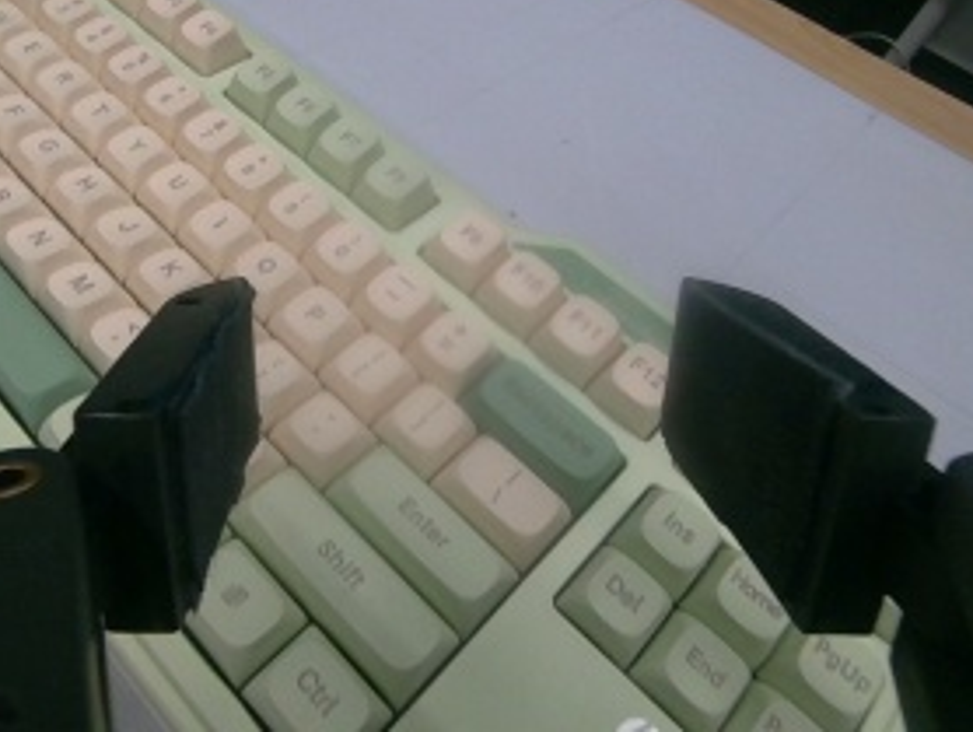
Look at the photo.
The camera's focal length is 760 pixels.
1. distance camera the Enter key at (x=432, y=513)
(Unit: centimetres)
About 16.0 centimetres
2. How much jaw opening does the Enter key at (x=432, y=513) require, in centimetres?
About 1.7 centimetres
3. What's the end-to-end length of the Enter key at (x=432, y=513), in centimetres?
About 3.9 centimetres
